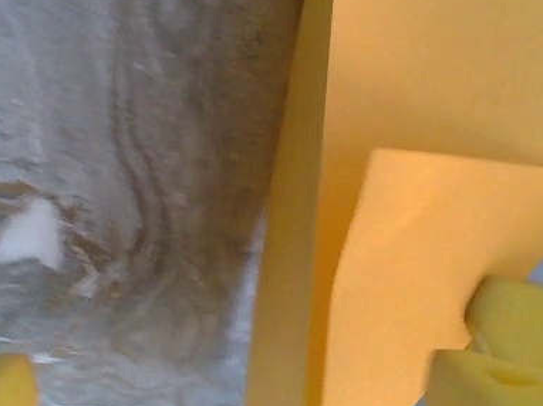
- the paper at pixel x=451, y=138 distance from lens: 15.8 cm
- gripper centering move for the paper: right: 6.3 cm; up: 1.3 cm
